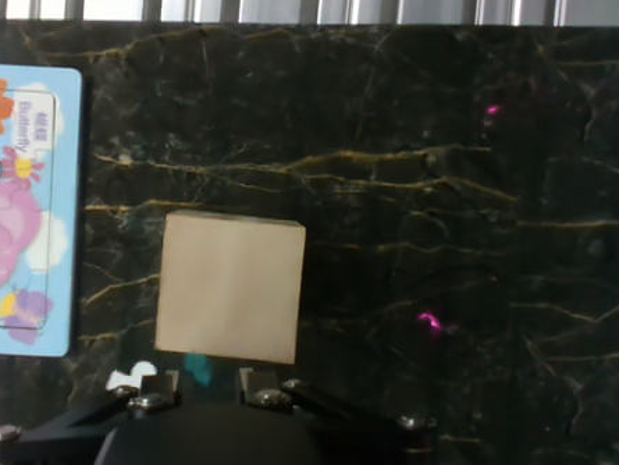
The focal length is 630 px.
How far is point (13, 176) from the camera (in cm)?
32.4
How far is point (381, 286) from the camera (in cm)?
32.1
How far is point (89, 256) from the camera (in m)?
0.33
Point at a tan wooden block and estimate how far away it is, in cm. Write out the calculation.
Location: (231, 255)
Endpoints: (223, 355), (237, 217)
Size in the image = √((237 - 223)² + (355 - 217)²) = 139 px
Physical size ≈ 5.9 cm
Depth = focal length × physical size / size in the image = 630 × 5.9 / 139 = 26.7 cm
